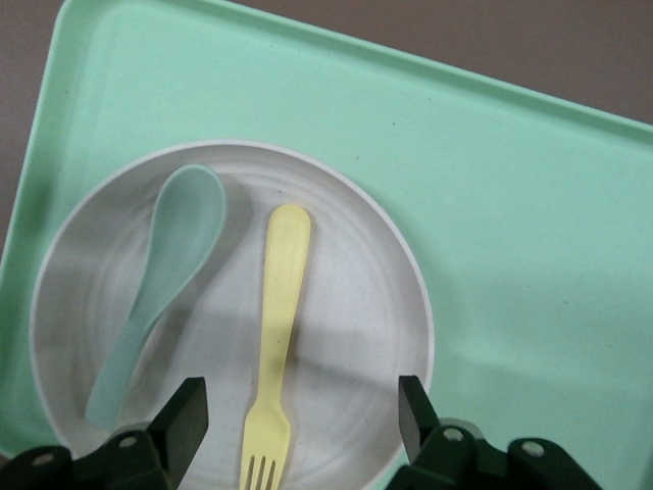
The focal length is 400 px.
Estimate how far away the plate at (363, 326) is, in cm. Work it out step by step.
Real span ≈ 19.1 cm
Edge pixels: (32, 312), (431, 316)
Span in the image = √((431 - 32)² + (316 - 312)²) = 399 px
Distance from the camera = focal length × real span / span in the image = 400 × 19.1 / 399 = 19.1 cm
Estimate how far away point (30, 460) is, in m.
0.098
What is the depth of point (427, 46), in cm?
20.6
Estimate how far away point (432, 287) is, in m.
0.212
